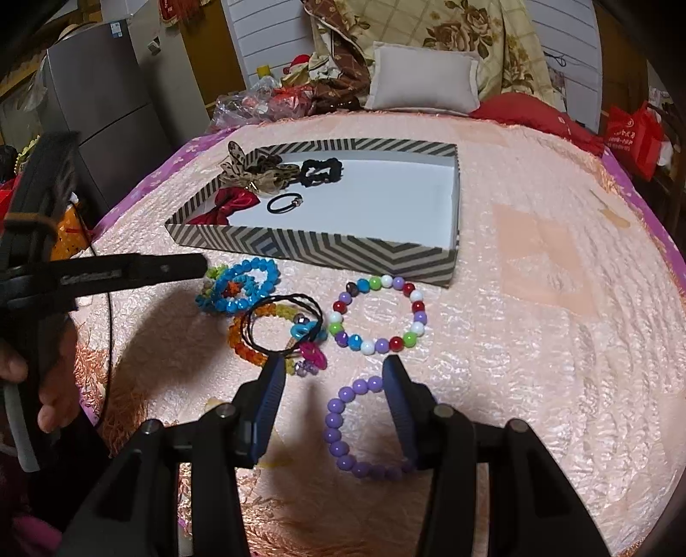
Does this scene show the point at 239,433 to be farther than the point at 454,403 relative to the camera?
No

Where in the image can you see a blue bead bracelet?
(244, 287)

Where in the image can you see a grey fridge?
(102, 107)

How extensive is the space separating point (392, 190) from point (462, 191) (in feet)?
0.28

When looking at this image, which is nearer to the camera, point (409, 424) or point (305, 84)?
point (409, 424)

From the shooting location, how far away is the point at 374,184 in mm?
297

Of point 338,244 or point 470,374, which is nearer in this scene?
point 470,374

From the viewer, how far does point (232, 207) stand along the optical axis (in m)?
0.32

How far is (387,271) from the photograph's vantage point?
195 millimetres

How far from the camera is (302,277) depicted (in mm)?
219

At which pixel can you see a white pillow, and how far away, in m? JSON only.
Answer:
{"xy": [422, 79], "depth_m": 0.642}

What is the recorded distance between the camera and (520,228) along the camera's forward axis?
0.697ft

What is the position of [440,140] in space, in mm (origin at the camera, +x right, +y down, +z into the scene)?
(198, -276, 386)

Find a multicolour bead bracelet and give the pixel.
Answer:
(377, 315)

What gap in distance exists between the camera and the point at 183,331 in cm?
20.5

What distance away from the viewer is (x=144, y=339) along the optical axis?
206mm

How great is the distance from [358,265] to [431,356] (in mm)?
89

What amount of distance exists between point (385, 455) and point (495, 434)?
2.97 inches

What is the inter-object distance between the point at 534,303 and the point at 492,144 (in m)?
0.37

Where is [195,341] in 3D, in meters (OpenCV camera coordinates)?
(-0.113, 0.040, 0.195)

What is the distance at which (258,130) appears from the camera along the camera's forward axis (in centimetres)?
66.3

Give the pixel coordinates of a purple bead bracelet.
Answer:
[352, 428]

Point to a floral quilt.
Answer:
[471, 25]
